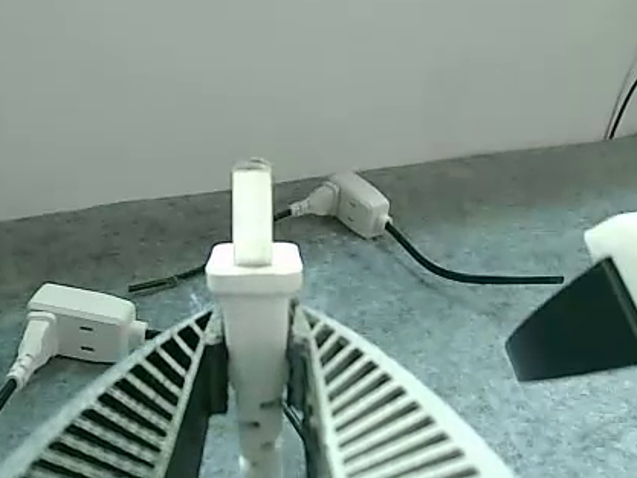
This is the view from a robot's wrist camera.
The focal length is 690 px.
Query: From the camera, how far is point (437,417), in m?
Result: around 0.095 m
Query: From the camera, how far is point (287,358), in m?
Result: around 0.123 m
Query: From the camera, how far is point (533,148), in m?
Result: around 0.650 m
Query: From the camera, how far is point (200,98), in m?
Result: around 0.472 m
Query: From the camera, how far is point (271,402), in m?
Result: around 0.127 m
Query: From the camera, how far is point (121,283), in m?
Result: around 0.387 m
